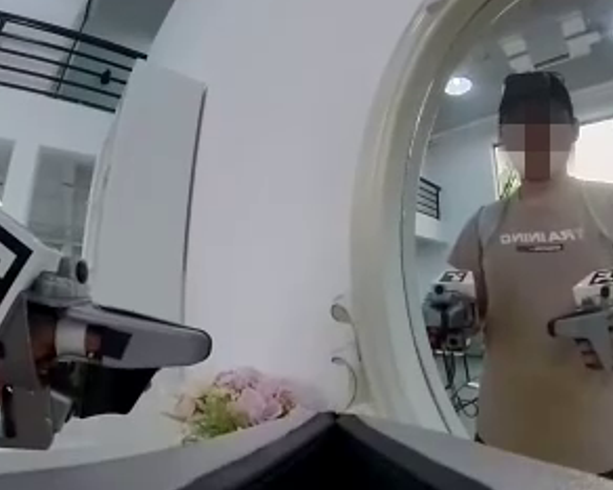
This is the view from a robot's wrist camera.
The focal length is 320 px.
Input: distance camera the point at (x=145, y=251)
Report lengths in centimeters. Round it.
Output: 87 centimeters
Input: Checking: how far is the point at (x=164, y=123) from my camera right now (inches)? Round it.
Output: 37 inches
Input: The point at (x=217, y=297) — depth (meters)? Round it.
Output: 0.71 meters
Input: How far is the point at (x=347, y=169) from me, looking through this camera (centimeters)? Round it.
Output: 41 centimeters
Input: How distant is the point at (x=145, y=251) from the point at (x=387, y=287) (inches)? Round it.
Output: 31 inches
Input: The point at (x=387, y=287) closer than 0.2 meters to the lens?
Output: no
